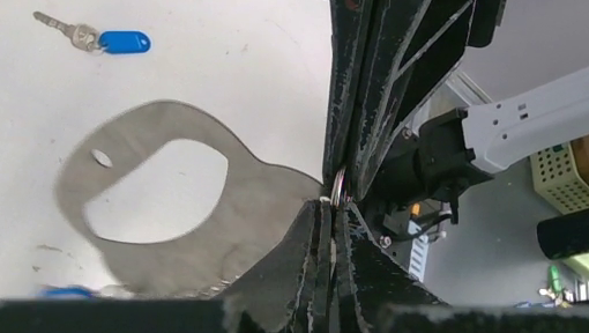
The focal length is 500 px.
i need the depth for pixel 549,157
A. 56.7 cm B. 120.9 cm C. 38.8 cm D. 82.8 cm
D
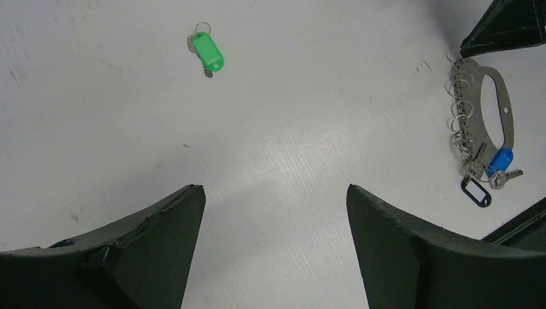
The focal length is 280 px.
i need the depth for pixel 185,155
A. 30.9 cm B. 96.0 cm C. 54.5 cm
A
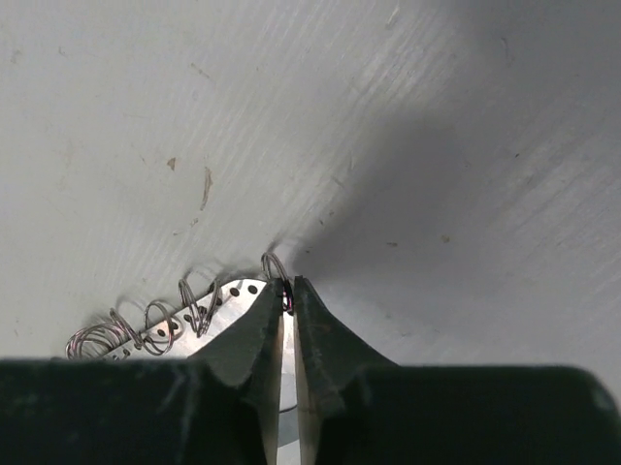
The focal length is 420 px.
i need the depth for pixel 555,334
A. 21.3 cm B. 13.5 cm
B
